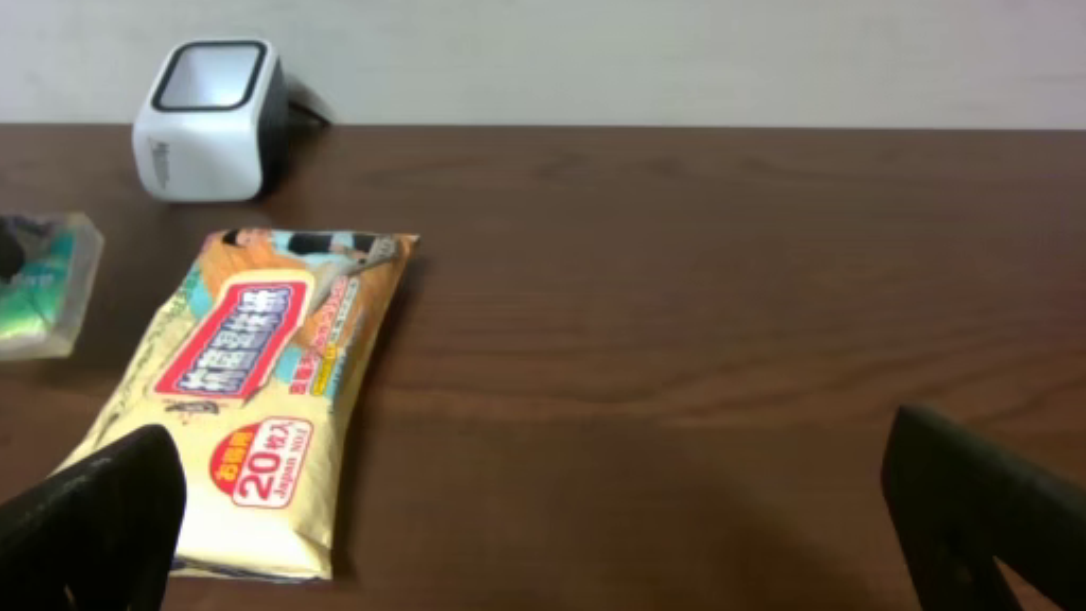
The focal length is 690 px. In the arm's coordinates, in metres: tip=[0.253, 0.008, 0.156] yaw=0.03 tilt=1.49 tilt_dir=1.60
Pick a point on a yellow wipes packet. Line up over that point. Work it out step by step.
Yellow wipes packet: at (244, 370)
Going straight down, the gripper lands: below the image
Offset right in the image ≈ -0.119 m
Offset up in the image ≈ 0.159 m
Image right, in the arm's axes = (cos(yaw), sin(yaw)) = (cos(0.03), sin(0.03)) = (1.000, 0.030)
Image up, in the arm's axes = (-sin(yaw), cos(yaw)) = (-0.030, 1.000)
Move = offset right · image right + offset up · image up = -0.119 · (1.000, 0.030) + 0.159 · (-0.030, 1.000) = (-0.124, 0.155) m
Target = tip + move = (0.253, 0.008) + (-0.124, 0.155) = (0.129, 0.163) m
Distance to move = √((-0.124)² + 0.155²) = 0.198 m
Already lined up (within 0.02 m)? 0.198 ≥ 0.02, so no
